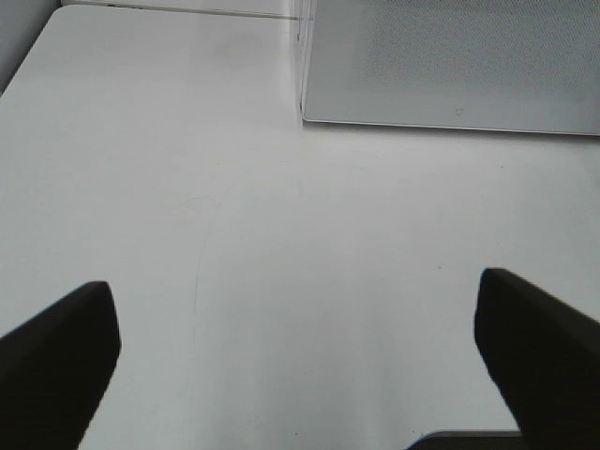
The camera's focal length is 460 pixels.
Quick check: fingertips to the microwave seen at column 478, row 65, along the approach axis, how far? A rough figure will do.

Still 15 in.

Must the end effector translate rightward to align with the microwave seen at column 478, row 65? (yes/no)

Yes.

